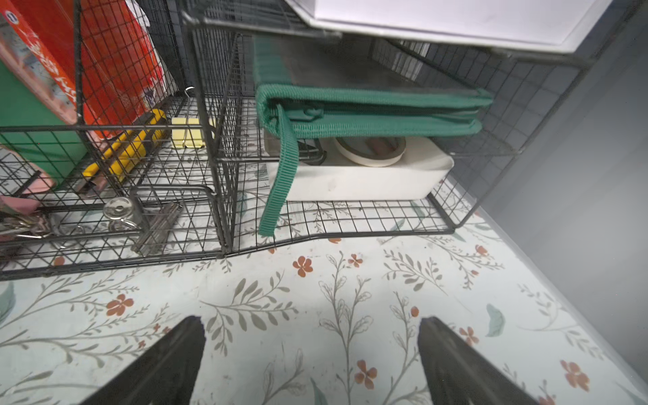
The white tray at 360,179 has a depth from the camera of 8.2 inches.
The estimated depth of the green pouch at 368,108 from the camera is 6.2 inches.
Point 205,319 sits 6.1 inches from the camera.
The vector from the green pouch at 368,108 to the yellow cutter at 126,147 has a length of 9.7 inches.
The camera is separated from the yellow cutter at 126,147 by 9.3 inches.
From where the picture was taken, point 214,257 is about 7.2 inches away.
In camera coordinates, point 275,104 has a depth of 5.6 inches.
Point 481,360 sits 2.8 inches from the camera.
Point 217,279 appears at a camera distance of 6.9 inches.
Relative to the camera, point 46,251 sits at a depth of 6.7 inches.
